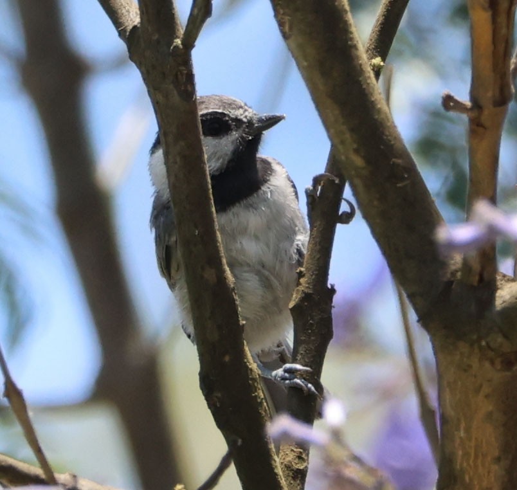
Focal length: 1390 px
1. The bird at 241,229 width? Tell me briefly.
A grasp on the bird at 241,229 requires a jaw opening of about 1.9 in.
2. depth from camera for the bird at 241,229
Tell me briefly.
Looking through the camera, the bird at 241,229 is about 16.9 in away.
